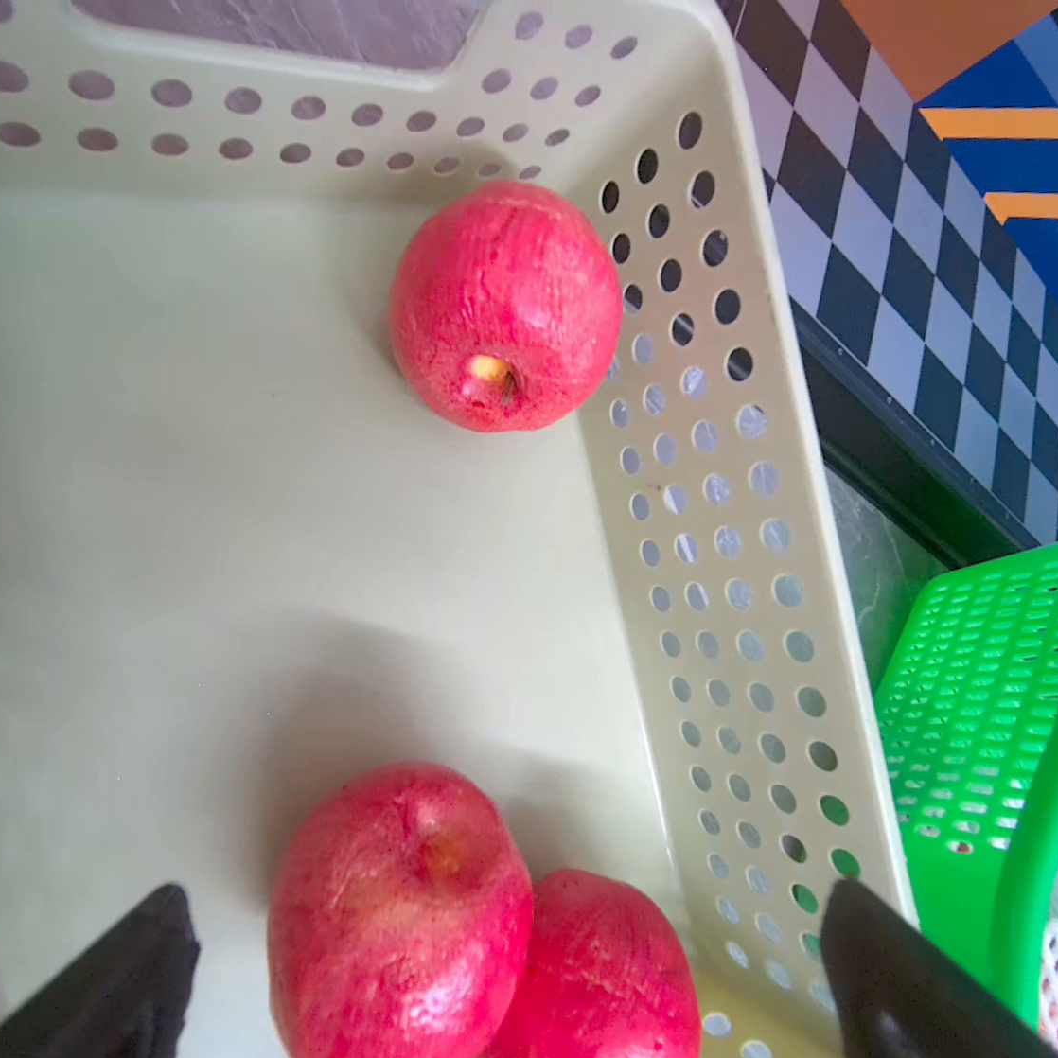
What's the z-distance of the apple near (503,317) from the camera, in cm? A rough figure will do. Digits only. 15
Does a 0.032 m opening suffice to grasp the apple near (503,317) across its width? no
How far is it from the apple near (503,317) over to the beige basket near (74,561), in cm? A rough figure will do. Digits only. 11
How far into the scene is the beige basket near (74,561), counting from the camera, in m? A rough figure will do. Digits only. 0.15
